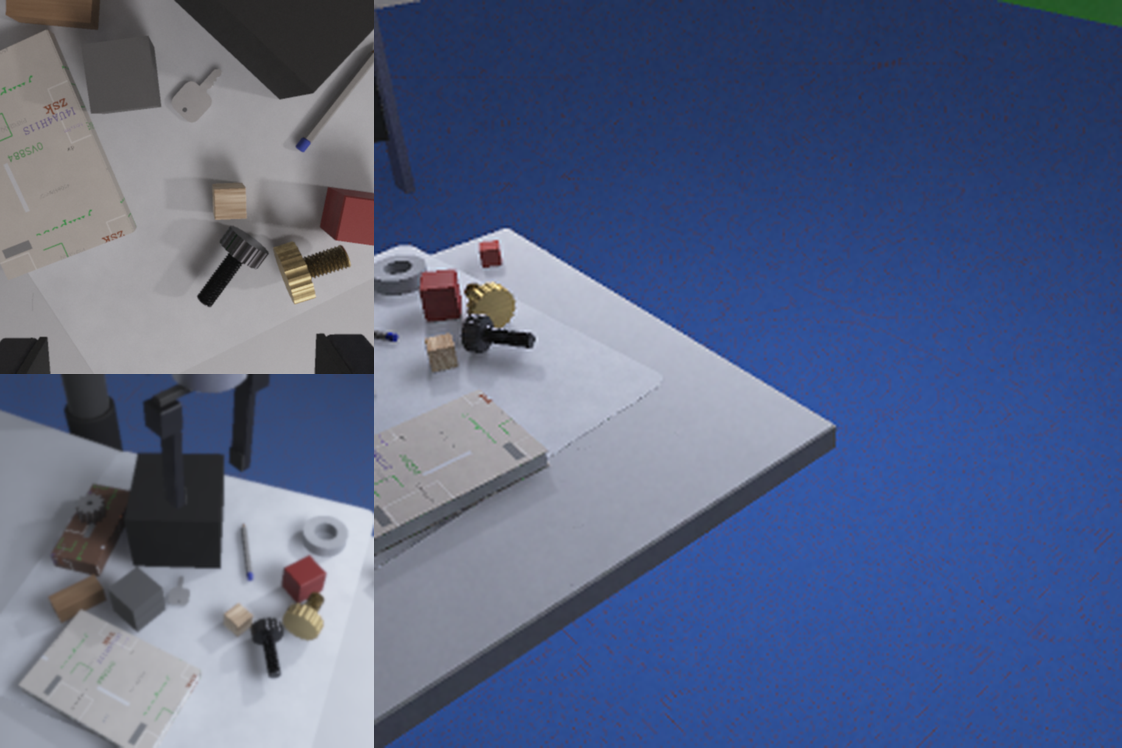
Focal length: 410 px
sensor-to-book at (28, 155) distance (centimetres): 33.1
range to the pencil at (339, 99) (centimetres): 32.9
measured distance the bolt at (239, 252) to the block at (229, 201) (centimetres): 4.1
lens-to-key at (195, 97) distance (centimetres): 33.4
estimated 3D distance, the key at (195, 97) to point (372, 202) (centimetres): 15.9
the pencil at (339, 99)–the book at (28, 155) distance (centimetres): 25.6
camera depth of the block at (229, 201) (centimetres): 32.7
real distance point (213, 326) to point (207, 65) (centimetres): 23.0
